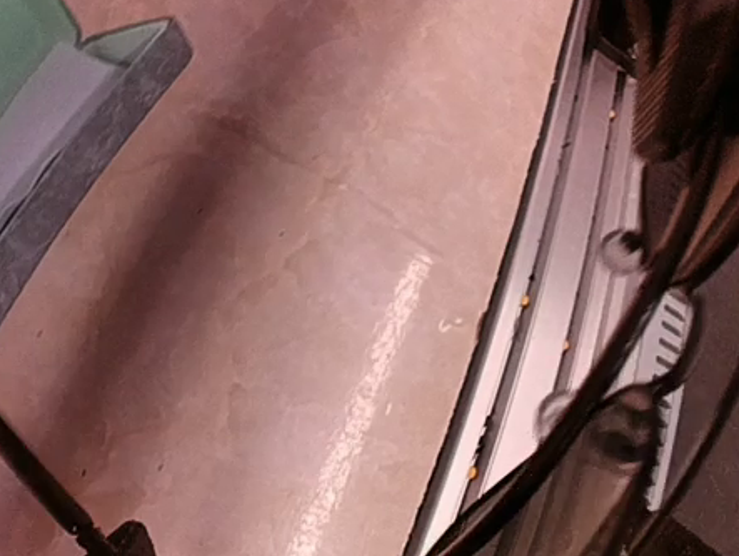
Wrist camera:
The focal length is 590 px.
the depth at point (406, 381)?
about 23.9 centimetres
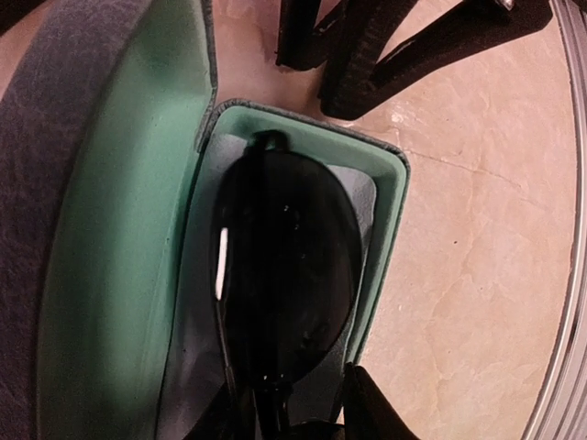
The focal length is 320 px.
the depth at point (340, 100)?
about 9.0 centimetres
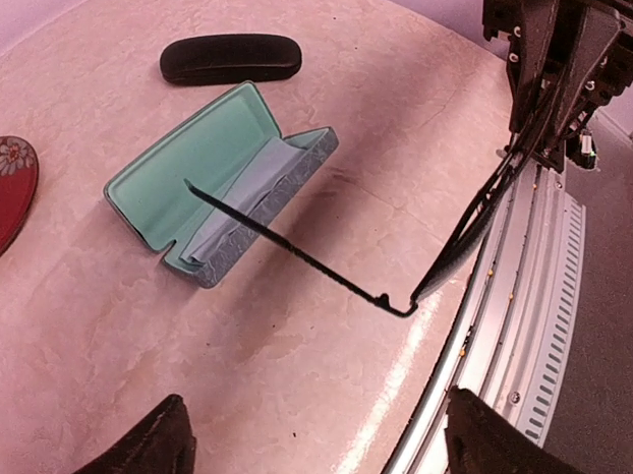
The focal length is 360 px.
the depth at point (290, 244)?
about 28.3 centimetres
